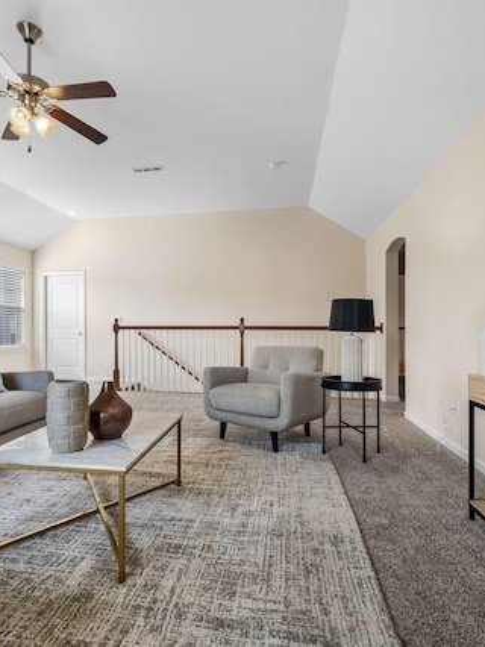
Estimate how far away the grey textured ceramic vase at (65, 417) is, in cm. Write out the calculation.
Edges: (66, 380), (66, 453)
True span ≈ 33.8 cm
Apparent span = 453 - 380 = 73 px
Focal length ≈ 390 px
Depth = focal length · true span / apparent span = 390 · 33.8 / 73 = 180.6 cm
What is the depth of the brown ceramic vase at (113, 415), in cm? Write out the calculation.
Edges: (110, 381), (110, 440)
True span ≈ 29.8 cm
Apparent span = 440 - 381 = 59 px
Depth = focal length · true span / apparent span = 390 · 29.8 / 59 = 197.0 cm
